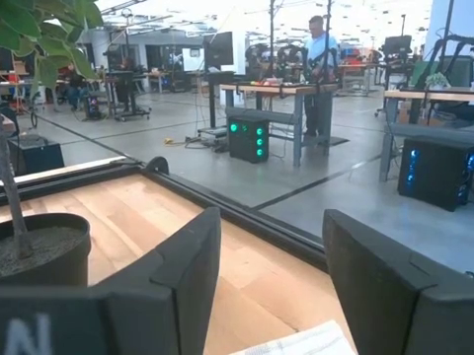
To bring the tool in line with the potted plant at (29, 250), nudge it left.
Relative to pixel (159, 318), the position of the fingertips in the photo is higher.
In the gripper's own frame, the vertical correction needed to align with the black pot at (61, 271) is 13 centimeters down.
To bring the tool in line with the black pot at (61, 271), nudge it left.
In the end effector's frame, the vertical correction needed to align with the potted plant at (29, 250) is 12 centimeters down.
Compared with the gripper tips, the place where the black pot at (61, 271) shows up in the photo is lower.
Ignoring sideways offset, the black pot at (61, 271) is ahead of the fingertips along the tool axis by 15 centimeters.
